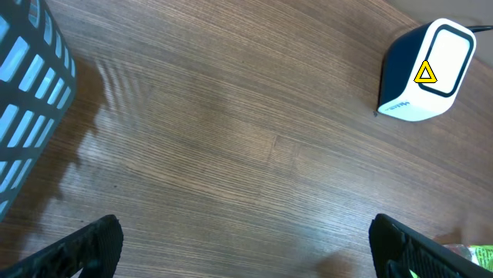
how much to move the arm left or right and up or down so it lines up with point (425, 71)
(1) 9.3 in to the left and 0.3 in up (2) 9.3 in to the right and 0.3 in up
2
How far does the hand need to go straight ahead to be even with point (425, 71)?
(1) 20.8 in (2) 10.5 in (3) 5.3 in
2
